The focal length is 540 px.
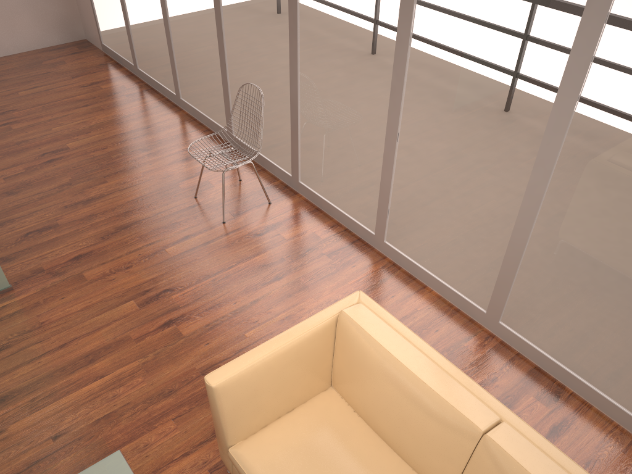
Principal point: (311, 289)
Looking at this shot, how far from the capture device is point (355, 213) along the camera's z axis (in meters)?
4.10

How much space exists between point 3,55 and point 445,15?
6.29 m

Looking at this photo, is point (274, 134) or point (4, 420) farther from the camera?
point (274, 134)

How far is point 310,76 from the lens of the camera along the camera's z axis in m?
3.83

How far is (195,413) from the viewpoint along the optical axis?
3.01 m

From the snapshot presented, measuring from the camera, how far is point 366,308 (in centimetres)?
246

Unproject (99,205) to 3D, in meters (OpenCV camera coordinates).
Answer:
(-1.74, -0.69, 4.47)

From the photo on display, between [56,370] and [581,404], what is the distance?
3.04m

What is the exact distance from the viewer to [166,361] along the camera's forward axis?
327 centimetres

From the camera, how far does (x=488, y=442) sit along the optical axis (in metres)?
1.97

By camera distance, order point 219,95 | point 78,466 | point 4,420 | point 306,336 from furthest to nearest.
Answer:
1. point 219,95
2. point 4,420
3. point 78,466
4. point 306,336

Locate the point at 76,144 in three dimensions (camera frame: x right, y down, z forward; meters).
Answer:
(-2.24, -1.39, 5.20)

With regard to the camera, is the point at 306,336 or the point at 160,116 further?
the point at 160,116

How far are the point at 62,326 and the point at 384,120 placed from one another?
95.6 inches

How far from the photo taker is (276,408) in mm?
2480

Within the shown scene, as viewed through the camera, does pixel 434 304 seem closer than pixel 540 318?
No

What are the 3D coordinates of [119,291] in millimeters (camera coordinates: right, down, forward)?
(-1316, 7, 3721)

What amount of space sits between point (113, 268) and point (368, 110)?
2081 mm

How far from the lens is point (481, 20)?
8.56 ft

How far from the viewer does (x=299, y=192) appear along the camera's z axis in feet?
15.2

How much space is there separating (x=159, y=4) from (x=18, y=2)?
2.67 metres

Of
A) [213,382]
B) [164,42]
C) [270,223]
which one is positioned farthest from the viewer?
[164,42]

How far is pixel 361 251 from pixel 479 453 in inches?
88.6
